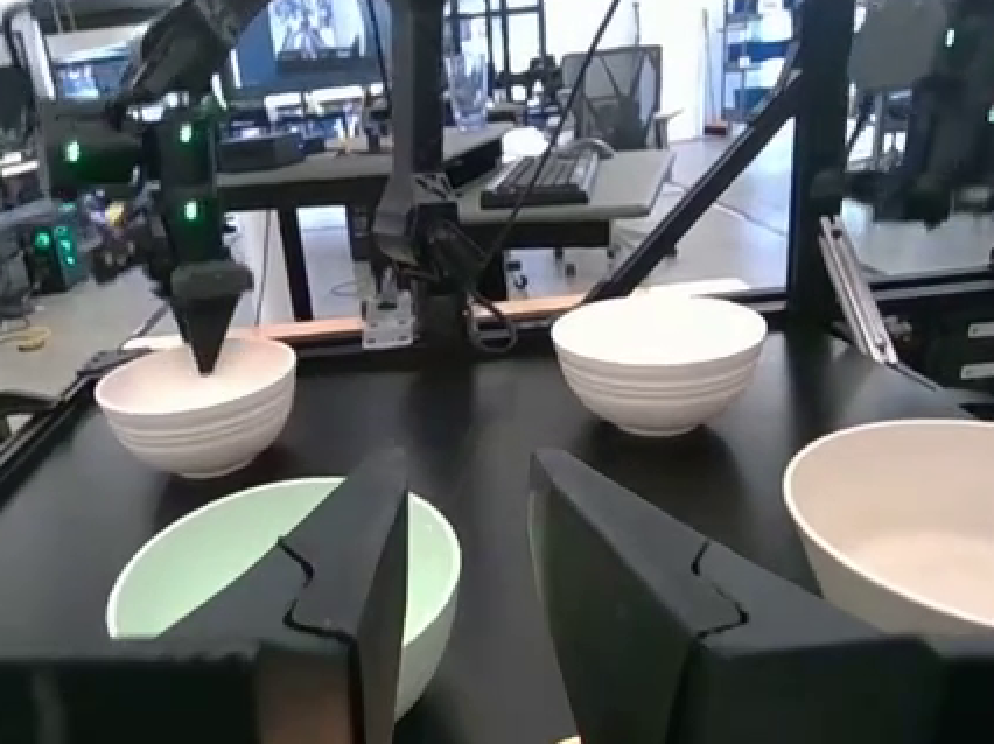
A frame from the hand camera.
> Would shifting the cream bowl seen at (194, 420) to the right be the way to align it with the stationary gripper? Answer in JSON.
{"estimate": true}
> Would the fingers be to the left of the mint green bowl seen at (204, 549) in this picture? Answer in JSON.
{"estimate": false}
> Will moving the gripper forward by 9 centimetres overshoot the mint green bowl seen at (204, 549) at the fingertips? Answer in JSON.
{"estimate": false}
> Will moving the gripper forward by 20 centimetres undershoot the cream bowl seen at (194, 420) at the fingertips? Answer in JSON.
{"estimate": true}
